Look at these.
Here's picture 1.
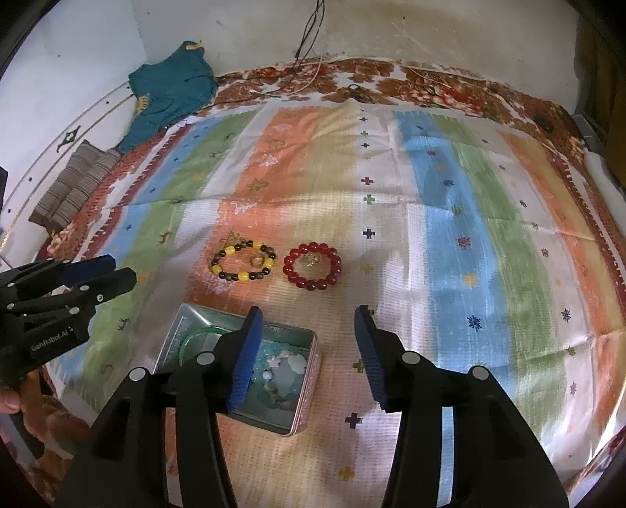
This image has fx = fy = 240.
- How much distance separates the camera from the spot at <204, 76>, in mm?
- Estimated at 727 millimetres.
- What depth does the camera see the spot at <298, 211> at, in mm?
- 346 millimetres or so.
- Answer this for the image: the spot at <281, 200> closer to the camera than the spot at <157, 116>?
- yes
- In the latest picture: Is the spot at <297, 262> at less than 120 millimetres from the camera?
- no
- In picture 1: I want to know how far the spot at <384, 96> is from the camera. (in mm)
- About 591 millimetres.
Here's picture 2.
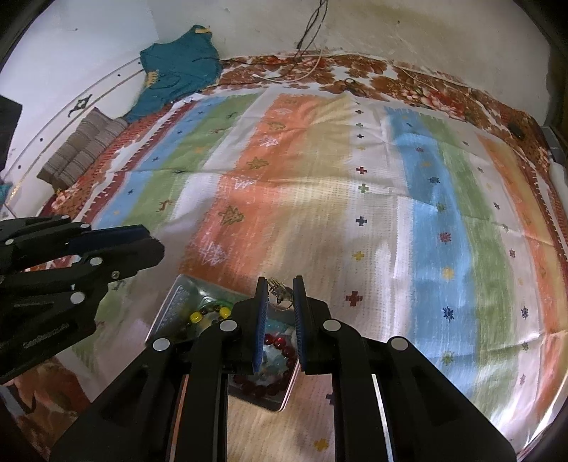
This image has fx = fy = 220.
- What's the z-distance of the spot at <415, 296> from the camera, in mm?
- Depth: 228 millimetres.
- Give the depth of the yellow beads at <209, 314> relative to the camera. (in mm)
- It's 235 millimetres away.
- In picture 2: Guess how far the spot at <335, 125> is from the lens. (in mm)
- The spot at <335, 125> sits about 442 millimetres away.
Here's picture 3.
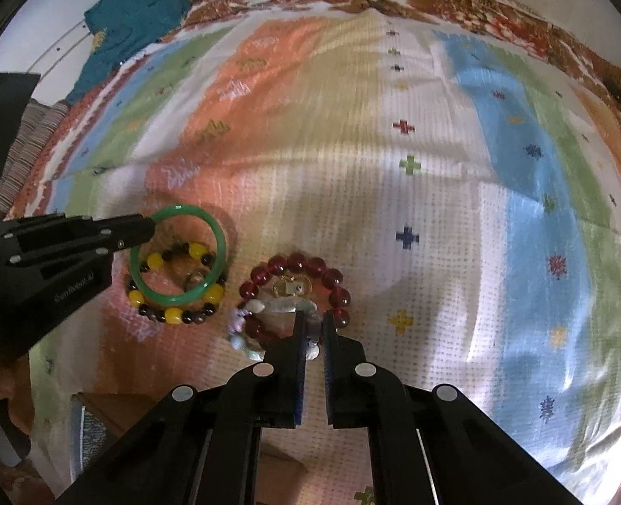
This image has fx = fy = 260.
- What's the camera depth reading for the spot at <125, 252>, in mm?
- I'd say 187 millimetres.
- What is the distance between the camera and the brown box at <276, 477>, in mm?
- The brown box at <276, 477> sits about 106 millimetres away.
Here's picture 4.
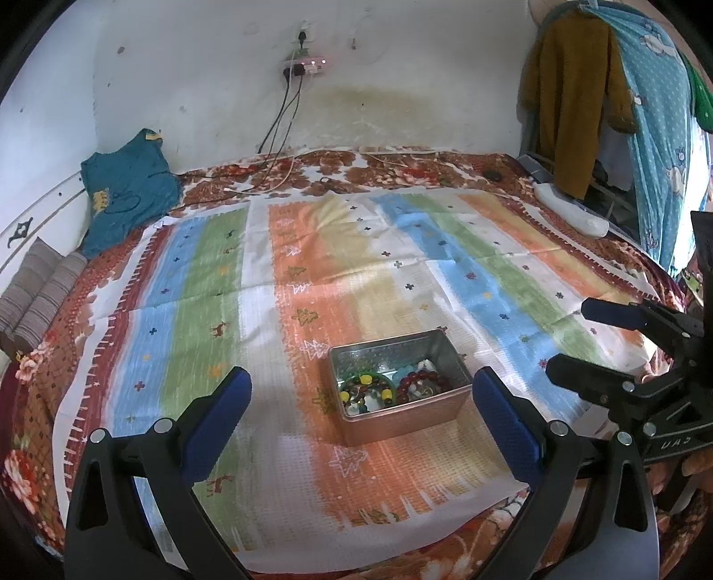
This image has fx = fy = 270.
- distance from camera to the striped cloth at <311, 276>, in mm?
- I'd estimate 496 millimetres.
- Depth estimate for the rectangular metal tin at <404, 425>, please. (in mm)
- That's 259 millimetres.
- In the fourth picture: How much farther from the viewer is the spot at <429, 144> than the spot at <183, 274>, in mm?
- Something like 643 millimetres.
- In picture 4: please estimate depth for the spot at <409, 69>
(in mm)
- Roughly 862 millimetres from the viewpoint.
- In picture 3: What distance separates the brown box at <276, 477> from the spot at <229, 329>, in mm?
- roughly 100 millimetres
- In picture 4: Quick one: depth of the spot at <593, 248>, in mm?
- I'd estimate 703 millimetres.
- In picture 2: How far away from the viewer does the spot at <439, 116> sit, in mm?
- About 482 millimetres from the camera.
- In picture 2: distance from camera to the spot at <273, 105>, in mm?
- It's about 518 millimetres away.
